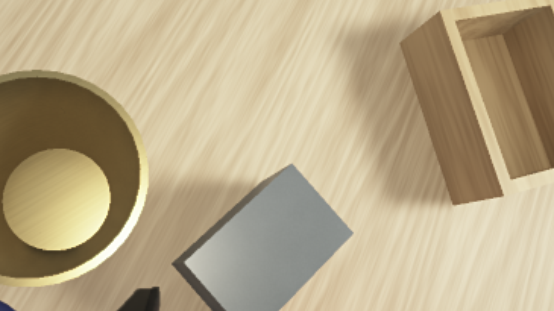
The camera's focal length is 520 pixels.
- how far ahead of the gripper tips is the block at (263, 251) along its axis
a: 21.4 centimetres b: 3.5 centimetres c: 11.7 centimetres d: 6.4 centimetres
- c
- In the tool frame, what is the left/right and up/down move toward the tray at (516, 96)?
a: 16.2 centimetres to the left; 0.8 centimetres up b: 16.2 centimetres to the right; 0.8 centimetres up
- b
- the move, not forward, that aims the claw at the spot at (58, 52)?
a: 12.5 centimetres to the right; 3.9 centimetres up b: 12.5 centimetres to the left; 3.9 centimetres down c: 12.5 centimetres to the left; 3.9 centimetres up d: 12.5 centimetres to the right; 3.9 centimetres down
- c
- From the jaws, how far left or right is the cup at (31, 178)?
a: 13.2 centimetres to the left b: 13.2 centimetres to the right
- a
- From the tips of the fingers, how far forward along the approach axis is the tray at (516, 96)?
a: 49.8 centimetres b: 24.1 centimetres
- b
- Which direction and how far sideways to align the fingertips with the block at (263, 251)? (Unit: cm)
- 1.6 centimetres to the left
